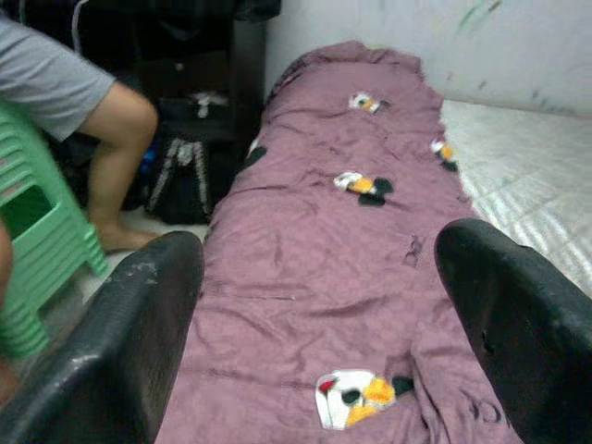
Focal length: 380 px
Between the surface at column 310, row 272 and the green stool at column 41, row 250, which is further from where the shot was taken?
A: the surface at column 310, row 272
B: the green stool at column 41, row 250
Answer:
B: the green stool at column 41, row 250
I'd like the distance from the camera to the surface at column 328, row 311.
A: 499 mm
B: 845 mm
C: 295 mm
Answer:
A: 499 mm
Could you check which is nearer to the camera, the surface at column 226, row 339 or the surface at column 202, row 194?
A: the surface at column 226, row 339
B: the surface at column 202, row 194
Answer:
A: the surface at column 226, row 339
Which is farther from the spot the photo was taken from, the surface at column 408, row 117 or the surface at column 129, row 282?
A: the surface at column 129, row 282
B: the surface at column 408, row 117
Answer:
B: the surface at column 408, row 117
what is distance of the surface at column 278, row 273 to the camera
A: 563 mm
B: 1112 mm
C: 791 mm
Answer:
A: 563 mm
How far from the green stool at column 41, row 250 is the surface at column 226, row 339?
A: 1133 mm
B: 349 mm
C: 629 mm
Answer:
C: 629 mm
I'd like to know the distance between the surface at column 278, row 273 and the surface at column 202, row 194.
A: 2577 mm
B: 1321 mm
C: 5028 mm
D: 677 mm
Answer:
D: 677 mm
